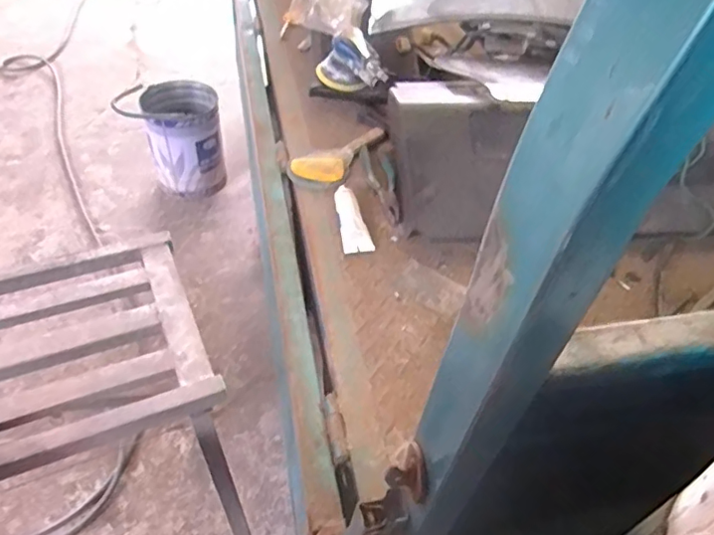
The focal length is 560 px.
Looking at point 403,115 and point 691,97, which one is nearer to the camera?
point 691,97

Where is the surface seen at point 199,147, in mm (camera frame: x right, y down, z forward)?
(-571, -434, 2027)

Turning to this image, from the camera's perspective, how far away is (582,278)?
0.713 ft

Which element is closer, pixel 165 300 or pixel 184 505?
pixel 165 300

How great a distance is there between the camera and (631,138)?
0.168 metres

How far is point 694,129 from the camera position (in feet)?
0.563

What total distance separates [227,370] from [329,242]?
2.769 feet

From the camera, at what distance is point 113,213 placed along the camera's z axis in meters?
2.073

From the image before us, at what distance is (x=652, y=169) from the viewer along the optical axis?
18.1cm

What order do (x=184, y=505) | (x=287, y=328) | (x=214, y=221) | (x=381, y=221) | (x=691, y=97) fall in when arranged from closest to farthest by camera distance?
(x=691, y=97) → (x=287, y=328) → (x=381, y=221) → (x=184, y=505) → (x=214, y=221)

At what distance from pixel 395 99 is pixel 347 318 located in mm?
441

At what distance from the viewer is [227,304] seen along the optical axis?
1802 millimetres

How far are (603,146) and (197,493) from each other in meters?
1.398

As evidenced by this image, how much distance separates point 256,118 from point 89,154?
4.675ft

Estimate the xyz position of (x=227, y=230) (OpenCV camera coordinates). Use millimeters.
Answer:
(-476, -137, 2055)

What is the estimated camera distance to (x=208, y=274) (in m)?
1.867

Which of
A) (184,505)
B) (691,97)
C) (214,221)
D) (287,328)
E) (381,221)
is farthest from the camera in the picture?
(214,221)

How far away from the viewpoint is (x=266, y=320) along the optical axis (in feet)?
5.754

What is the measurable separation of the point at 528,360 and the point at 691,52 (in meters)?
0.149

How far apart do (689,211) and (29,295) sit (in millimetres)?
1160

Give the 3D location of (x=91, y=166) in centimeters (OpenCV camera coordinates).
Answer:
(-108.6, -41.4, 229.4)

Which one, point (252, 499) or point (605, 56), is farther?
point (252, 499)

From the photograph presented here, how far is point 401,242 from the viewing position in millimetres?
973
